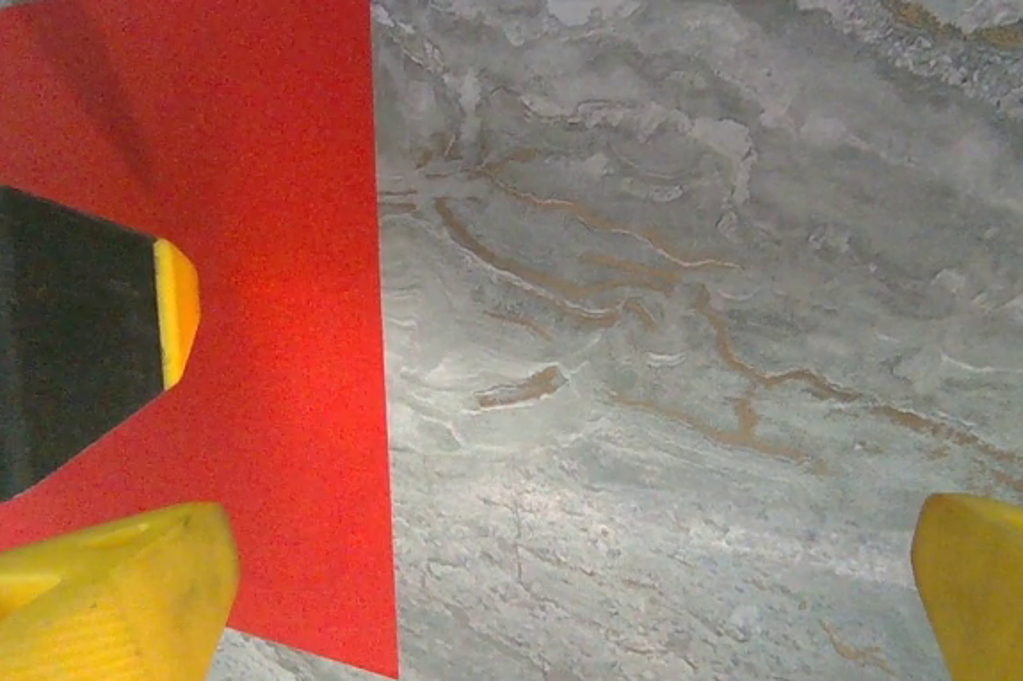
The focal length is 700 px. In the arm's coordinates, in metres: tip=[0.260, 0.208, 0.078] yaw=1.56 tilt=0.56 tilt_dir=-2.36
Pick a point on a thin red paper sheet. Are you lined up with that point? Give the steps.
Thin red paper sheet: at (193, 109)
Spot straight below the gripper: (691, 416)
Error right in the picture ≈ -0.143 m
Error up in the picture ≈ 0.077 m
Picture right, in the arm's axes = (cos(yaw), sin(yaw)) = (cos(1.56), sin(1.56)) = (0.011, 1.000)
Picture up, in the arm's axes = (-sin(yaw), cos(yaw)) = (-1.000, 0.011)
Move = error right × picture right + error up × picture up = -0.143 × (0.011, 1.000) + 0.077 × (-1.000, 0.011) = (-0.079, -0.142) m
New position = tip + move = (0.260, 0.208) + (-0.079, -0.142) = (0.181, 0.066) m
Distance to move = √((-0.079)² + (-0.142)²) = 0.162 m
Lined up (within 0.02 m)? 0.162 ≥ 0.02, so no
